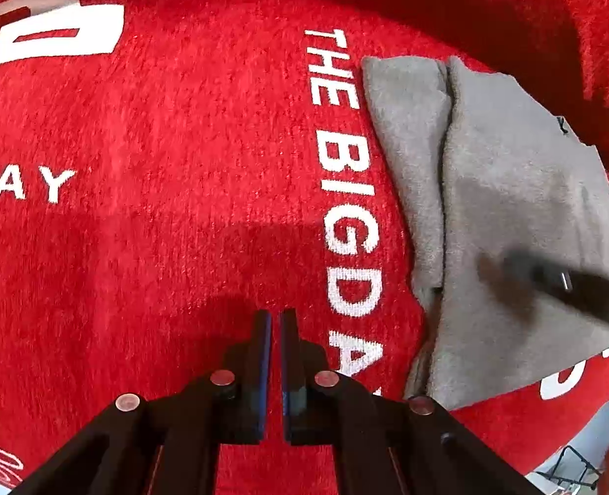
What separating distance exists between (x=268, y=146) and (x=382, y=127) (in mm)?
80

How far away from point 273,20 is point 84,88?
15.8cm

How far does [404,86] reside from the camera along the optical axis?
198 mm

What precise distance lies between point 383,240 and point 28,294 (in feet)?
0.78

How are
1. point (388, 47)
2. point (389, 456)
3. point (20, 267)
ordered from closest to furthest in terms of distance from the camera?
point (389, 456), point (20, 267), point (388, 47)

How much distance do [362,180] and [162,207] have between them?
0.416 feet

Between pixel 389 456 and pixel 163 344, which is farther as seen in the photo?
pixel 163 344

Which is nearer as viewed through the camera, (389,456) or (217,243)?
(389,456)

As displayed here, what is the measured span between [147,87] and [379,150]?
0.17m

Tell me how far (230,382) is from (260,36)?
230mm

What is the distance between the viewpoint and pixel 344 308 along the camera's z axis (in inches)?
7.17

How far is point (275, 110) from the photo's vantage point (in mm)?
188

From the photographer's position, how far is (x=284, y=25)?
0.646 ft

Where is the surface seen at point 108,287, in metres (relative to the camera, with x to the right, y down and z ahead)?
(-0.115, 0.024, 0.151)

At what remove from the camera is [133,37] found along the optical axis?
0.17 m

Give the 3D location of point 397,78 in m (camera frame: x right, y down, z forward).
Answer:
(0.073, -0.127, 0.198)

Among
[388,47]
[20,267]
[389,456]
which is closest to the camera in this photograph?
[389,456]

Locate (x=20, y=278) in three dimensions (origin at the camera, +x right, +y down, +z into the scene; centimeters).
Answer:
(-18.3, 2.3, 13.3)

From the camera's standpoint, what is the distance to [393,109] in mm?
194

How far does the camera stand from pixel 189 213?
0.17 meters

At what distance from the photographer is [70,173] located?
5.91 inches

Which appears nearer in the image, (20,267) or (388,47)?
(20,267)

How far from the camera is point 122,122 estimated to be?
162mm
